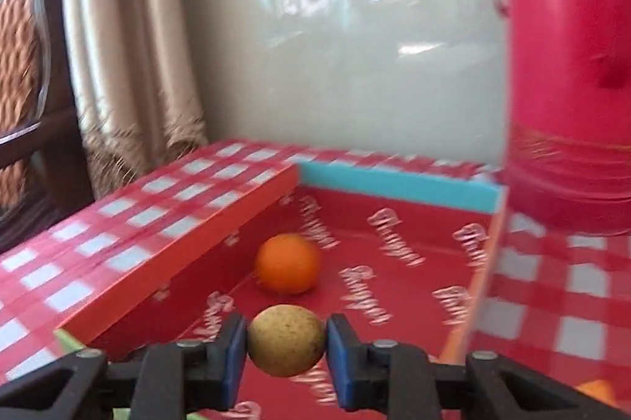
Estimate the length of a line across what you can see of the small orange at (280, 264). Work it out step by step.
Actual size ≈ 4.3 cm
Opposite edges: (254, 264), (322, 264)
Size in pixels = 322 - 254 = 68 px
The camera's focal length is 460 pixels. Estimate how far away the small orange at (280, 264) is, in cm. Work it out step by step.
Distance from the camera = focal length · actual size / size in pixels = 460 · 4.3 / 68 = 29.1 cm
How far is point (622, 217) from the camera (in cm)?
30.6
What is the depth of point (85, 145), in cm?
67.1
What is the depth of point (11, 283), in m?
0.346
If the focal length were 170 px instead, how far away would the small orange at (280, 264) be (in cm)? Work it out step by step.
Distance from the camera = focal length · actual size / size in pixels = 170 · 4.3 / 68 = 10.8 cm
